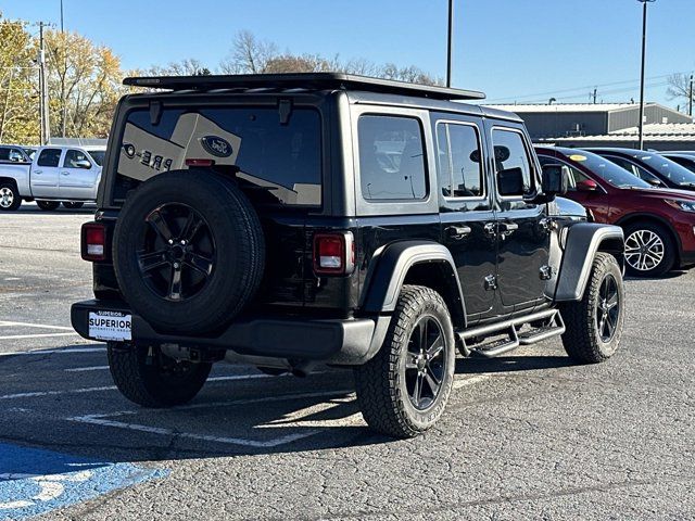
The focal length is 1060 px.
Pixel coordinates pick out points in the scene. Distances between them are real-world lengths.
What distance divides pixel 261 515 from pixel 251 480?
1.75ft

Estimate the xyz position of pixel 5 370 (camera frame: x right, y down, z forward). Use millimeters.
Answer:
(-2580, 833, 7984)

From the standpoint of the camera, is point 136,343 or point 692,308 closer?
point 136,343

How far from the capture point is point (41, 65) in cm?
5509

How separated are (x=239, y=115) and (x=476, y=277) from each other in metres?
1.93

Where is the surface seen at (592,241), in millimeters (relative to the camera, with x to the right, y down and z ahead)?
(1926, -149, 8312)

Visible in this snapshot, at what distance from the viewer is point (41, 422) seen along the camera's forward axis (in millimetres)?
6379

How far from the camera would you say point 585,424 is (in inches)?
254

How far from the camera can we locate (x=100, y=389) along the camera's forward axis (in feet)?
24.2

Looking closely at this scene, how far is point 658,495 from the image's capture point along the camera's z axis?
5.09 m

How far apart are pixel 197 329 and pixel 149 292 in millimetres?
360

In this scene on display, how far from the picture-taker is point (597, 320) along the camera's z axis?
852 centimetres

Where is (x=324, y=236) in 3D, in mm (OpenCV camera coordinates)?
(-124, -130, 5605)

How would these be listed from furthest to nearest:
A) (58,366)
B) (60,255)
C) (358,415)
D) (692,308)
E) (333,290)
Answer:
1. (60,255)
2. (692,308)
3. (58,366)
4. (358,415)
5. (333,290)

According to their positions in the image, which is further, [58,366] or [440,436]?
[58,366]

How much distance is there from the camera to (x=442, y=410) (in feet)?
20.6

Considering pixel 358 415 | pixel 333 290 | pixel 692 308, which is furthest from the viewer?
pixel 692 308

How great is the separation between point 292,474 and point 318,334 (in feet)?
2.39

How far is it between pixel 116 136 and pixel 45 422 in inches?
70.3

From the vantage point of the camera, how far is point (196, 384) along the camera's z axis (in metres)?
7.05

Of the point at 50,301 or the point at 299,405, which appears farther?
the point at 50,301

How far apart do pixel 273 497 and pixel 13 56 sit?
217 feet

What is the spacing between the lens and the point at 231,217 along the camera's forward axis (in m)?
5.51
